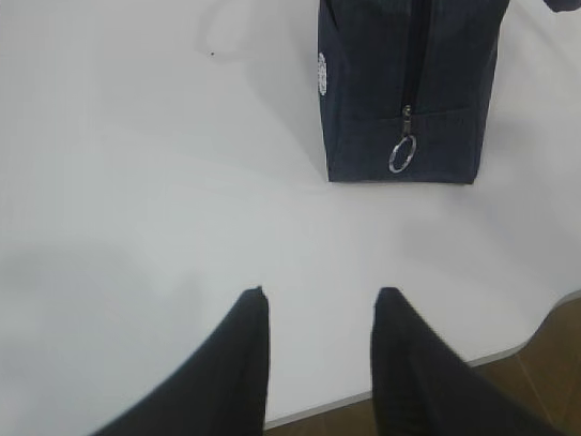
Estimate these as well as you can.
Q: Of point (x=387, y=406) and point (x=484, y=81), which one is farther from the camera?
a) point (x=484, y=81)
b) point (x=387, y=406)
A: a)
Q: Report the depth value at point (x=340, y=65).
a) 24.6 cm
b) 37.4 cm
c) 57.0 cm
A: b)
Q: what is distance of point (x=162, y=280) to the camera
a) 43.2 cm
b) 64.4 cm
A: a)
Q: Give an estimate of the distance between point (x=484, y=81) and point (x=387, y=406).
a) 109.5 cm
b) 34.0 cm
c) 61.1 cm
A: b)
